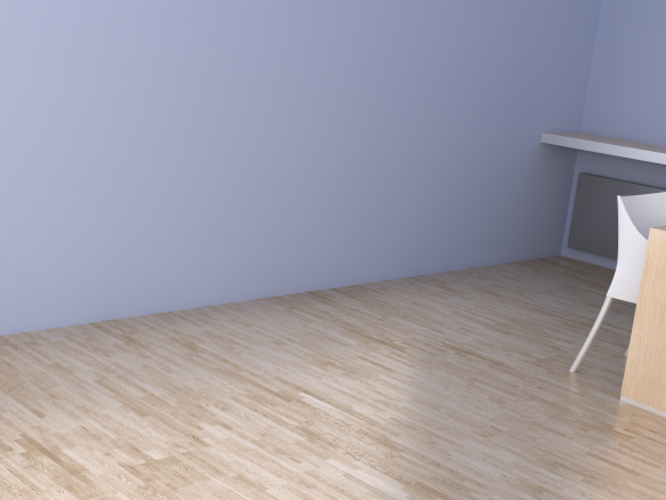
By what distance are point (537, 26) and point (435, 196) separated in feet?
4.23

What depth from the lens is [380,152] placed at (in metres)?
5.47

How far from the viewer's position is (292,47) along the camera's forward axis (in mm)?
4829

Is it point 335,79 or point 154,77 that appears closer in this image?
point 154,77

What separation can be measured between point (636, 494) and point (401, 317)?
184 centimetres

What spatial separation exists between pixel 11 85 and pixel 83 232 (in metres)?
0.72

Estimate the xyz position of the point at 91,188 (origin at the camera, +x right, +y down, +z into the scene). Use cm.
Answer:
(-102, -26, 419)

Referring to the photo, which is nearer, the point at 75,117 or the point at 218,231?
the point at 75,117

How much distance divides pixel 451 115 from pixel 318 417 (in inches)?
106

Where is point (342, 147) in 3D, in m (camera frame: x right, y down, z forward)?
(0.05, -0.53, 5.25)

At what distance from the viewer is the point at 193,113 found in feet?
14.7

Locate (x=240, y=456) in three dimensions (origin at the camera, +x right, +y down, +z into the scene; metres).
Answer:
(-0.30, 0.66, 3.24)

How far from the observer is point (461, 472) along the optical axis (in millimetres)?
3357

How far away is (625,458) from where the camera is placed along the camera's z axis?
3661 mm

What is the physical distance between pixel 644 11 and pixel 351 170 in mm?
2450

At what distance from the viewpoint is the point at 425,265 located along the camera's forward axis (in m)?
6.00

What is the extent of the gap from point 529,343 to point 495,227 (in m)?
1.64

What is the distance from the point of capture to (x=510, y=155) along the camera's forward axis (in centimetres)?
637

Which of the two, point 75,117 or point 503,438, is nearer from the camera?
point 503,438

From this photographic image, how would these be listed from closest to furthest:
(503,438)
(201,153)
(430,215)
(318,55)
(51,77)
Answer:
(503,438) → (51,77) → (201,153) → (318,55) → (430,215)

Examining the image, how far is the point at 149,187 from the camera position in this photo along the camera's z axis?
14.5 ft

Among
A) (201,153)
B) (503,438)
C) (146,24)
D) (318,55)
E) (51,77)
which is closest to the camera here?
(503,438)

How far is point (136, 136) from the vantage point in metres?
4.29
